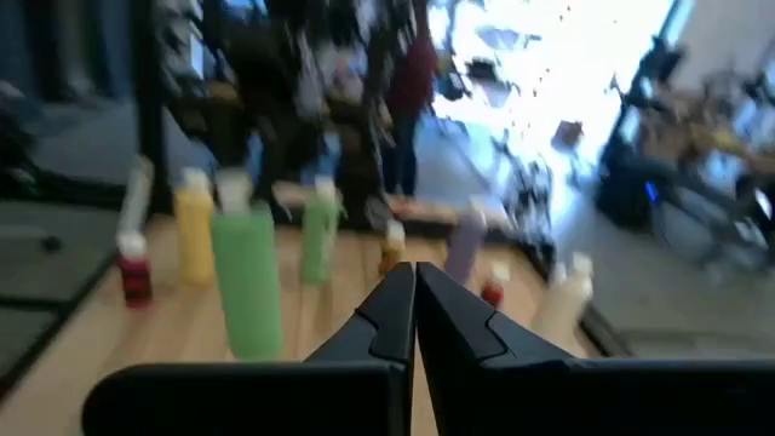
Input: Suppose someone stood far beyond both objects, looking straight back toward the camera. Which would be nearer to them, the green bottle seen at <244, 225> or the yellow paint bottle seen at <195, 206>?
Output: the yellow paint bottle
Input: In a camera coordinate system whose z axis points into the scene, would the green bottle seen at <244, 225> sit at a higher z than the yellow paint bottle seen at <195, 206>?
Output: no
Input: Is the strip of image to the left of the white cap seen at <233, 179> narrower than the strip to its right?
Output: yes
